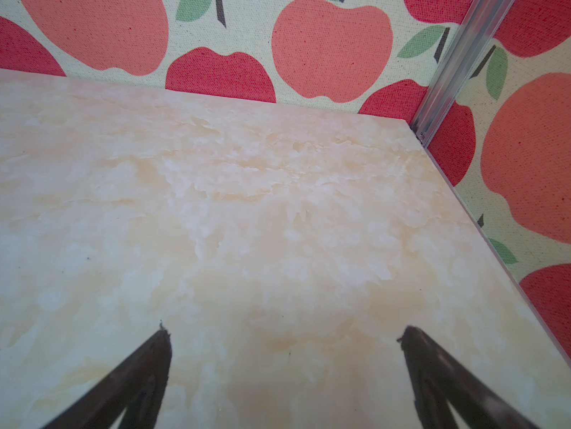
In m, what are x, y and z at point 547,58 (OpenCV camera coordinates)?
(0.293, -0.163, 0.257)

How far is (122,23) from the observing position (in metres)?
0.335

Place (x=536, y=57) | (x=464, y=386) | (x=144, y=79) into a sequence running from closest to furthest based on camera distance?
(x=464, y=386), (x=536, y=57), (x=144, y=79)

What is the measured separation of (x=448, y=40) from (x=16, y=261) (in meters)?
0.556

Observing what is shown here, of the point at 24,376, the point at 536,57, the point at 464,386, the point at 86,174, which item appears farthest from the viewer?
the point at 536,57

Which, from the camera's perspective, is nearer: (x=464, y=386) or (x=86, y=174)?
(x=464, y=386)

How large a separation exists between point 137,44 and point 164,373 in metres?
0.433

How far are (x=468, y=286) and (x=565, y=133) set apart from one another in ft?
0.621

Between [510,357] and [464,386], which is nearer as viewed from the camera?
[464,386]

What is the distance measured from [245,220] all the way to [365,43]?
0.327m

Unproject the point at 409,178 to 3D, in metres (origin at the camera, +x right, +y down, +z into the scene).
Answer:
(0.157, -0.042, 0.298)

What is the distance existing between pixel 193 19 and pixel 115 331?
37.8 centimetres

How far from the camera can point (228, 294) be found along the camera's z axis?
18.0cm

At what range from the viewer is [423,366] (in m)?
0.084

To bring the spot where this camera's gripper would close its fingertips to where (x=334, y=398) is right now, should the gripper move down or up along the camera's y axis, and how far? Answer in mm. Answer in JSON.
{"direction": "down", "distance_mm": 58}

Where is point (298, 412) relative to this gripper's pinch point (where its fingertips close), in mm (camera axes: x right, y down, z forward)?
(8, 60, 46)

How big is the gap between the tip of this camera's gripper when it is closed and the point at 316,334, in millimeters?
83

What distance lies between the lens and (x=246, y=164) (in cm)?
27.5

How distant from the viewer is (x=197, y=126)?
309 mm

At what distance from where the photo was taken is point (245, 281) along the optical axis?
18.7 cm

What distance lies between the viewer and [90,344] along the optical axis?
15.0cm

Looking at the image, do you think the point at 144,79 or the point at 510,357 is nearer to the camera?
the point at 510,357

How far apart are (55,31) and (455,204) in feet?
1.927

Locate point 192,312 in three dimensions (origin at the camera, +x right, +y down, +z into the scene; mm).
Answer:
(-64, 63, 169)

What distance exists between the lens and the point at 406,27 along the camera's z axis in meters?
0.344

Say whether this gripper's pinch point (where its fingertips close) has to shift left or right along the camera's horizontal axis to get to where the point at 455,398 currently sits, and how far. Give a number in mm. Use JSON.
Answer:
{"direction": "right", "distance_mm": 48}

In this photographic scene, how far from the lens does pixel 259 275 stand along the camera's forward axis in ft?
0.631
